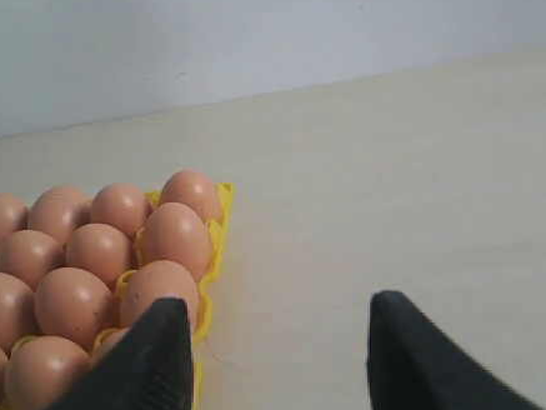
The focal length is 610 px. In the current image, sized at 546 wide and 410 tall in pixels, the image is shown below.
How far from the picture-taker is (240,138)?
62.1 centimetres

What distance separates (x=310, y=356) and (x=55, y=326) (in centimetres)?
14.5

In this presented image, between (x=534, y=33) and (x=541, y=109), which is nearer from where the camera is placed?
(x=541, y=109)

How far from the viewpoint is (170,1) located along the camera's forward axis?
640mm

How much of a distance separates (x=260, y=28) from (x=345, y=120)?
0.473 feet

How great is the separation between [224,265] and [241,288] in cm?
3.1

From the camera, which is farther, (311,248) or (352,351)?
(311,248)

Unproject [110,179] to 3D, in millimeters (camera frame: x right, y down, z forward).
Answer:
(-157, -25, 596)

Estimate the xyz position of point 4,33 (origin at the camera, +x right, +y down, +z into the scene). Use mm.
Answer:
(-289, -185, 658)

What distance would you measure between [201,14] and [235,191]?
22.6 centimetres

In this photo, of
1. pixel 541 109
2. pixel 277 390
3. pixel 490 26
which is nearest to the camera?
pixel 277 390

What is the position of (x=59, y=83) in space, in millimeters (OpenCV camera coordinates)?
(-243, -138, 695)

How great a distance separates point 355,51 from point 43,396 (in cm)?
50.2

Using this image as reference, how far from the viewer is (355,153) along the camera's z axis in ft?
1.832

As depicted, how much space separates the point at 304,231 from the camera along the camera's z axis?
0.473 m

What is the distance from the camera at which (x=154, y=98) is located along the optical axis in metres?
0.708

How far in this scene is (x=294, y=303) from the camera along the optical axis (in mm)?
411

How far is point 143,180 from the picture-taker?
0.583 meters

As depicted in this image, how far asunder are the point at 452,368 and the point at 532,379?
0.902ft

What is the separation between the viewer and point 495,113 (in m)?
0.573

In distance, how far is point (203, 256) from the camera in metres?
0.384

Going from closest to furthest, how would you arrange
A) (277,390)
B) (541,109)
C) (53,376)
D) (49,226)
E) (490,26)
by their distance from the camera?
1. (53,376)
2. (277,390)
3. (49,226)
4. (541,109)
5. (490,26)

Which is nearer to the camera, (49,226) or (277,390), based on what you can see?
(277,390)
